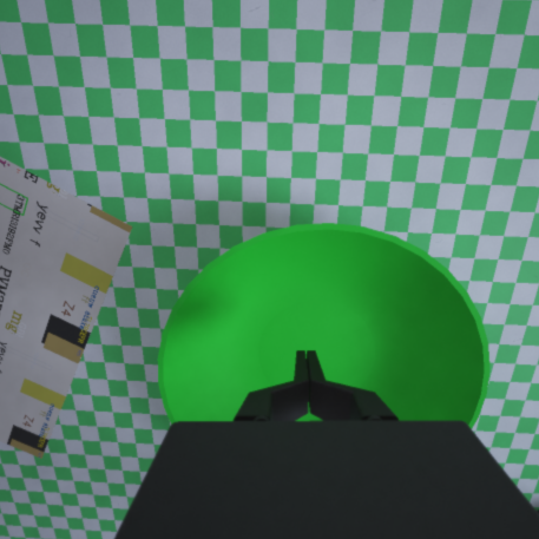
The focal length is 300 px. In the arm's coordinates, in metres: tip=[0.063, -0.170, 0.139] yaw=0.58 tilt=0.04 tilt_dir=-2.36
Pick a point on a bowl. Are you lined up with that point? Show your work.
Bowl: at (332, 309)
Spot straight below the gripper: (303, 322)
Offset right in the image ≈ 0.018 m
Offset up in the image ≈ 0.009 m
Image right, in the arm's axes = (cos(yaw), sin(yaw)) = (cos(0.58), sin(0.58)) = (0.836, 0.548)
Image up, in the arm's axes = (-sin(yaw), cos(yaw)) = (-0.548, 0.836)
Move = offset right × image right + offset up × image up = 0.018 × (0.836, 0.548) + 0.009 × (-0.548, 0.836) = (0.010, 0.017) m
Goal = tip + move = (0.063, -0.170) + (0.010, 0.017) = (0.073, -0.153) m
Length of the move = √(0.010² + 0.017²) = 0.01972 m
Lined up (within 0.02 m)? 0.01972 < 0.02, so yes
